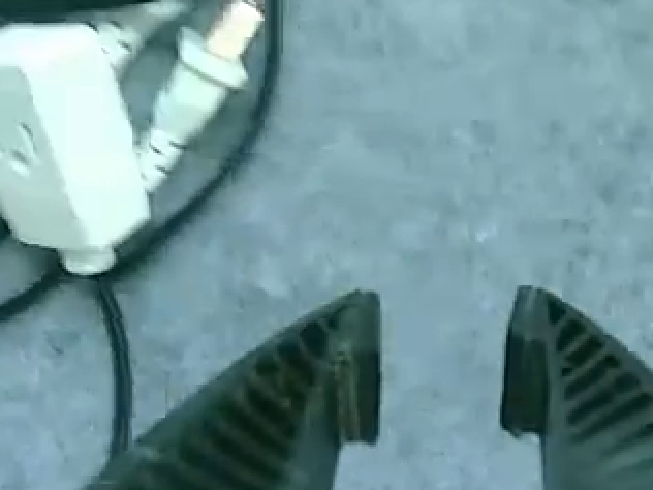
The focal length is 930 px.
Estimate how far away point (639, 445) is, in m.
0.098
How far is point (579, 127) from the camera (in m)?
0.241
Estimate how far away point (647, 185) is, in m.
0.243
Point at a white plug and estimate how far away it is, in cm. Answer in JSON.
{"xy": [38, 96], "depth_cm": 18.8}
